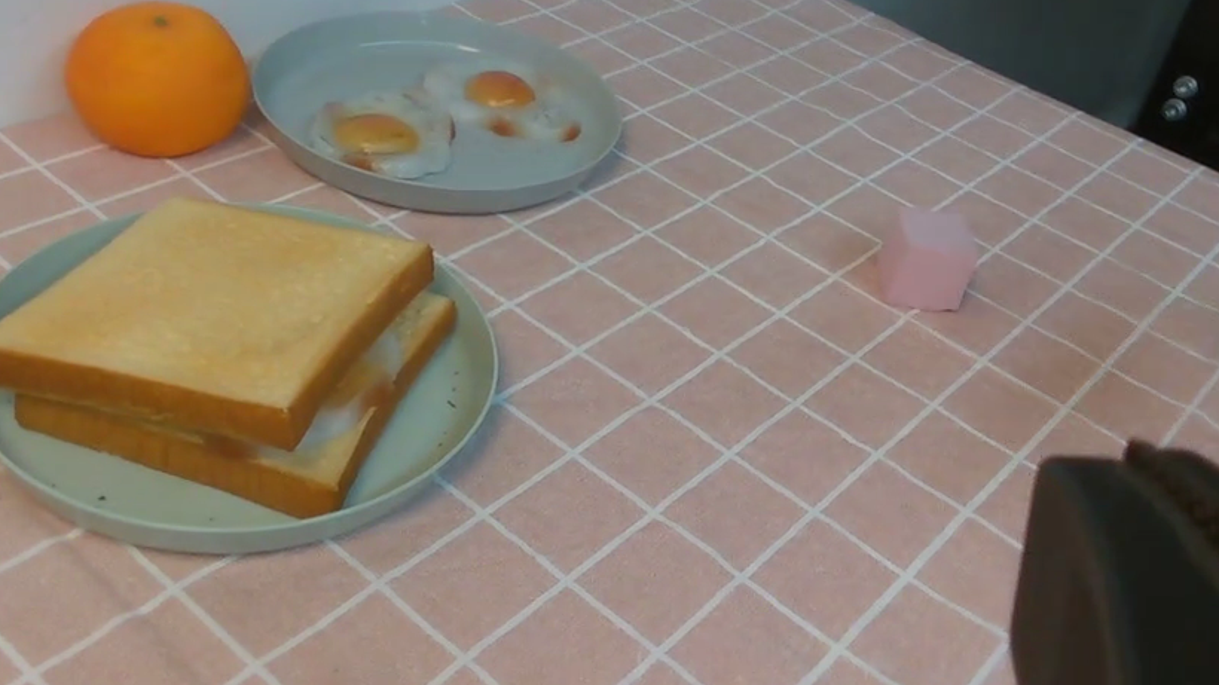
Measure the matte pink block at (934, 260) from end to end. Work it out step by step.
Real size ≈ 4.7 cm
Edges: (879, 254), (975, 266)
Size in pixels = √((975 − 879)² + (266 − 254)²) = 97 px
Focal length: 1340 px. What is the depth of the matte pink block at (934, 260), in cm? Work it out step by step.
Distance = focal length × real size ÷ size in pixels = 1340 × 4.7 ÷ 97 = 64.9 cm
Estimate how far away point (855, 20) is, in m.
1.028
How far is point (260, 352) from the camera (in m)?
0.459
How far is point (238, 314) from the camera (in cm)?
47.6
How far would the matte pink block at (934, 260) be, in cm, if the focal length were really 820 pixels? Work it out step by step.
Distance = focal length × real size ÷ size in pixels = 820 × 4.7 ÷ 97 = 39.7 cm
